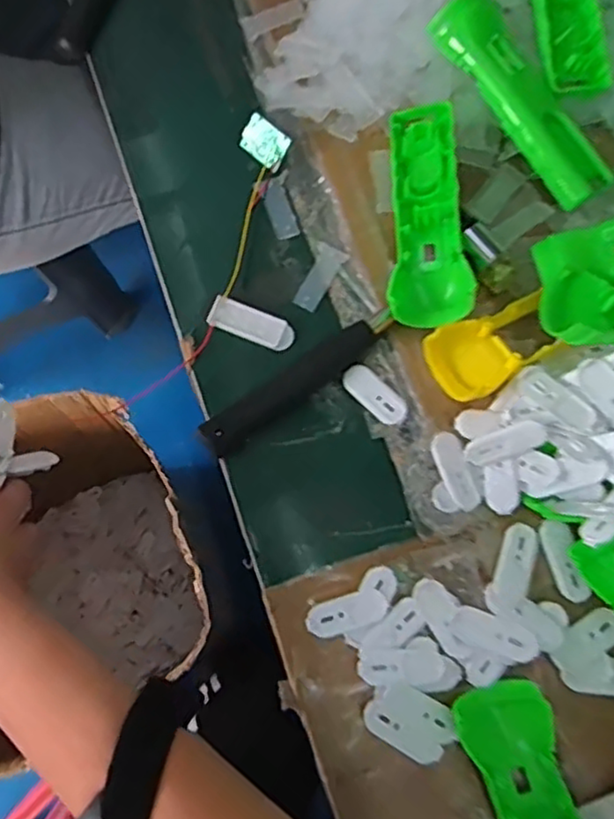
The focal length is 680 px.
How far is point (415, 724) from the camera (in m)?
0.390
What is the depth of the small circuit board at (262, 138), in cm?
48.6
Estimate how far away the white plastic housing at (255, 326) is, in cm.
46.1
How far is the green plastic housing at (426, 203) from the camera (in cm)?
45.5
